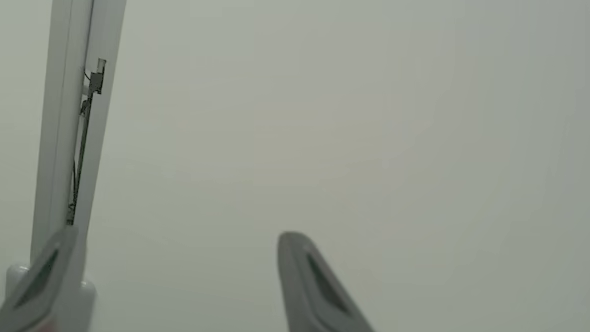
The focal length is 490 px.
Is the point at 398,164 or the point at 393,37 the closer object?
the point at 393,37

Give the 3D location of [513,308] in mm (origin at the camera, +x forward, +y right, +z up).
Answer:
(597, 243, -163)

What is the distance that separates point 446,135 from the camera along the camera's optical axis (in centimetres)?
51.9

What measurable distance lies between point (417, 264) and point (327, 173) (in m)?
0.150

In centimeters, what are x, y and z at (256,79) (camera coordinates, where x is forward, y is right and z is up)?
(48.1, -3.8, 8.3)

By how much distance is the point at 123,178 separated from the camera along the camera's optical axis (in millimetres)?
506

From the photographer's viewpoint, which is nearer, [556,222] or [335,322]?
[335,322]

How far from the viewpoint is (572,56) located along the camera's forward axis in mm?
503

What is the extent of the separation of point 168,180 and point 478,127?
0.309 metres

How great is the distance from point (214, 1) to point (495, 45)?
0.835 feet

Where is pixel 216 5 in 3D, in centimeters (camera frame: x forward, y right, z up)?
(45.5, -7.2, 14.6)

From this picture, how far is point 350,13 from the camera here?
0.470 metres

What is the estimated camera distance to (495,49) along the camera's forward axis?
1.622 feet

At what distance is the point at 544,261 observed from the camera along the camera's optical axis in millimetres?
578

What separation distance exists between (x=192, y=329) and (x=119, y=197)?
0.196 metres

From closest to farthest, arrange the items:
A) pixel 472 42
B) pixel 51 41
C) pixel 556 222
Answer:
pixel 51 41 < pixel 472 42 < pixel 556 222

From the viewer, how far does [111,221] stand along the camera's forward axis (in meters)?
0.522

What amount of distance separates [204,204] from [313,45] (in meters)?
0.193

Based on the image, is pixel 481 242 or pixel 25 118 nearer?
pixel 25 118

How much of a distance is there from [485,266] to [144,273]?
380mm

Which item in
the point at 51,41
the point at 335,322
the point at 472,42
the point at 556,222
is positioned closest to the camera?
the point at 335,322

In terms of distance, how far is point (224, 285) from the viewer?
562mm

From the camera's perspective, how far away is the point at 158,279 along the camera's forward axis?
1.813 ft
